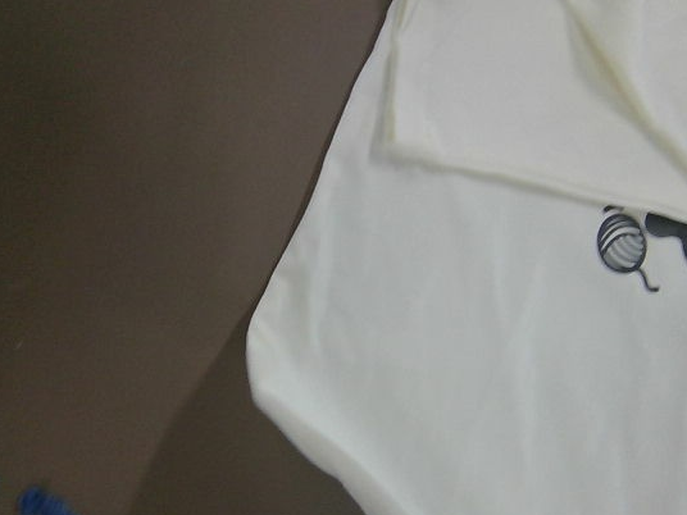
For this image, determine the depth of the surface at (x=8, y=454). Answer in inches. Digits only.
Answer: 9.8
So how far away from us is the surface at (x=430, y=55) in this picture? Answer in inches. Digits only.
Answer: 11.4
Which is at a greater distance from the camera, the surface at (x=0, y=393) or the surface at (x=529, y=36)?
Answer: surface at (x=529, y=36)
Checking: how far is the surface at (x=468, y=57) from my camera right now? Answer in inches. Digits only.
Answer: 11.6
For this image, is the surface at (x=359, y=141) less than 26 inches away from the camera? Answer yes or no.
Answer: Yes.
